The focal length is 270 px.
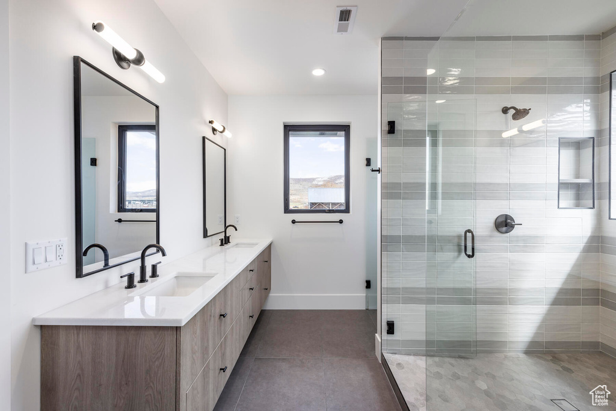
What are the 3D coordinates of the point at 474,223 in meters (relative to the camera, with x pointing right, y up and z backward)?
(0.72, -0.08, -1.16)

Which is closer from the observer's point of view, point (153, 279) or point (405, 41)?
point (153, 279)

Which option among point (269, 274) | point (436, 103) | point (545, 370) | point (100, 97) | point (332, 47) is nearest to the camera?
point (545, 370)

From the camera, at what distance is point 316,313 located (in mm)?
3059

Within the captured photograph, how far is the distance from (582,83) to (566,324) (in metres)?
0.70

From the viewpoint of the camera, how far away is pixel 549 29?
32.4 inches

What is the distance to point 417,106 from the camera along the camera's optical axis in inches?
84.9

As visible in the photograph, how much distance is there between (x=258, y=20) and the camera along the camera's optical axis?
185cm

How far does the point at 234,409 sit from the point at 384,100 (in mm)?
2416

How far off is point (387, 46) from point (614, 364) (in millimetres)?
2207

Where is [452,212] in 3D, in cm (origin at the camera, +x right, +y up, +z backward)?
(70, -4, -129)

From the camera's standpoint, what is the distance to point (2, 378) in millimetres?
867

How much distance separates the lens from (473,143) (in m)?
1.17

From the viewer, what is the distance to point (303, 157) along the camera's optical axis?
131 inches

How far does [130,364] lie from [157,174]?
1095 millimetres

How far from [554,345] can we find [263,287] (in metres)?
2.30

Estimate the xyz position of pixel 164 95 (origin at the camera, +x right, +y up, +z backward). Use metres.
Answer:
(-0.98, 0.75, -1.81)

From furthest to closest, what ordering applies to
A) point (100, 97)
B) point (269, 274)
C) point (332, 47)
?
point (269, 274)
point (332, 47)
point (100, 97)

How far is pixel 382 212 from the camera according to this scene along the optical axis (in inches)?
85.3

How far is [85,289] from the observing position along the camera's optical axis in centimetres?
119

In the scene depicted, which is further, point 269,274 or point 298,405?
point 269,274

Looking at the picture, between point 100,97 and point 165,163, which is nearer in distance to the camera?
point 100,97

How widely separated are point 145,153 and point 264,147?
1.73 m
